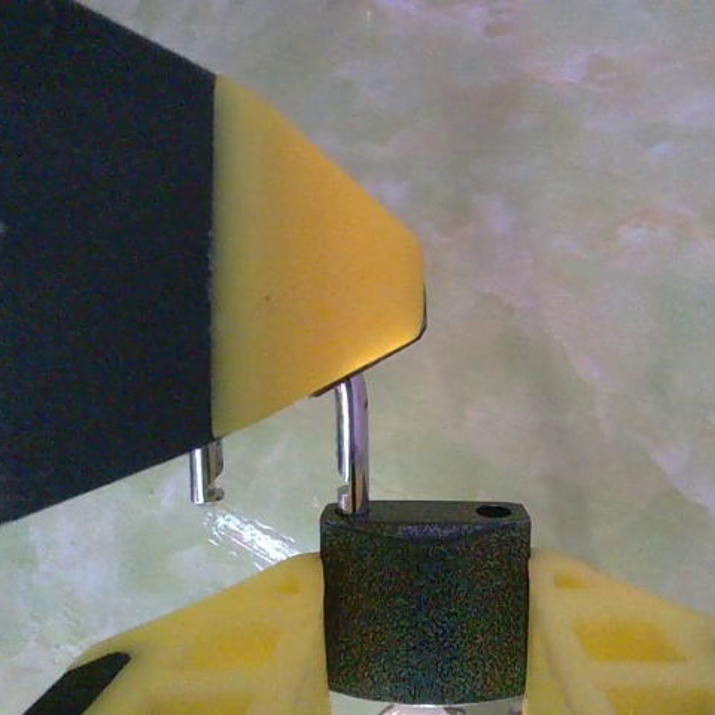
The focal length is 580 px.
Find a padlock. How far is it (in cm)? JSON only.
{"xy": [426, 604], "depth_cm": 7.8}
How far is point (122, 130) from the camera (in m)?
0.052
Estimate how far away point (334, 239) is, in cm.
7.0
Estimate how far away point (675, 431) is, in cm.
12.6
